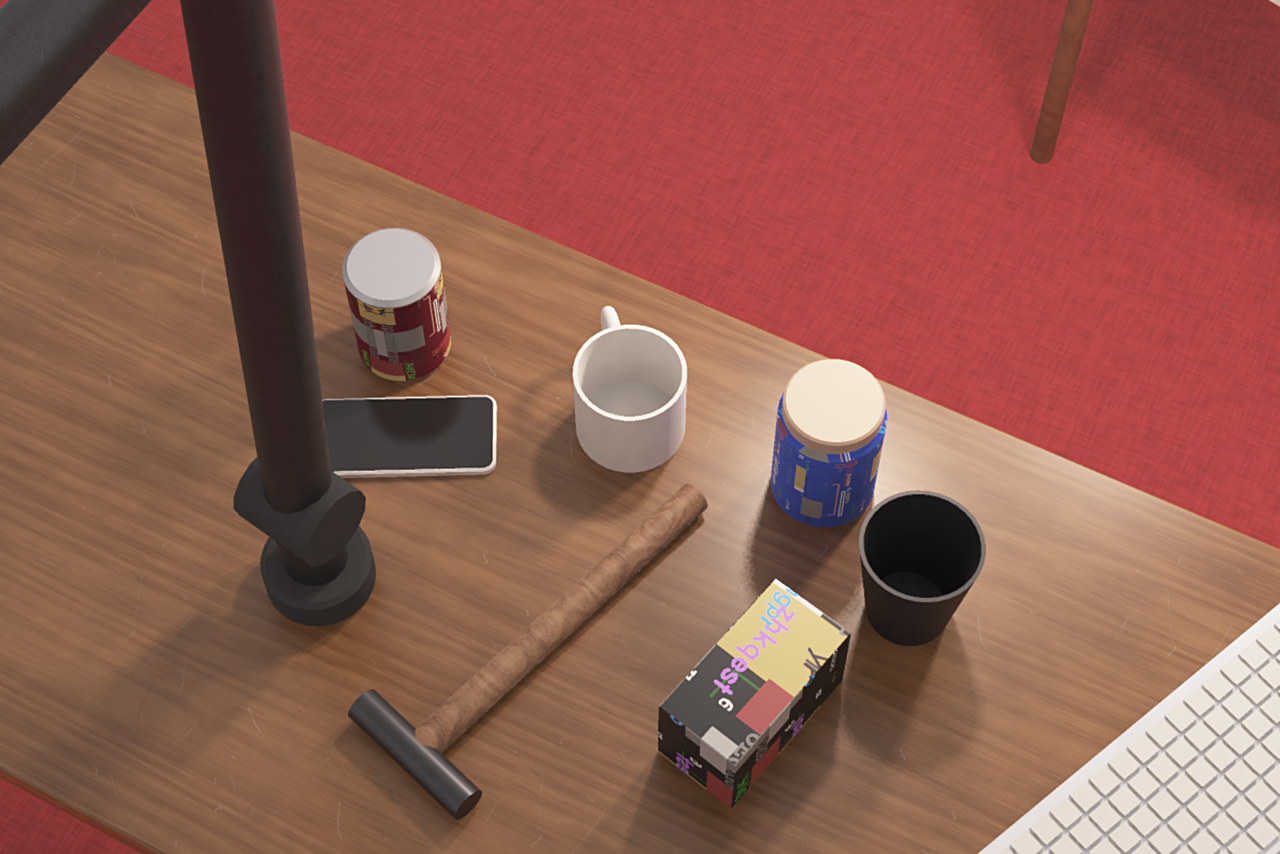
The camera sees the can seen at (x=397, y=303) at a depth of one hundred fifty-six centimetres.
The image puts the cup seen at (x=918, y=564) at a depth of one hundred fifty-five centimetres.
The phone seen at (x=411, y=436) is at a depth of one hundred sixty-one centimetres.
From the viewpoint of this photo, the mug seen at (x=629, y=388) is one hundred sixty-four centimetres away.
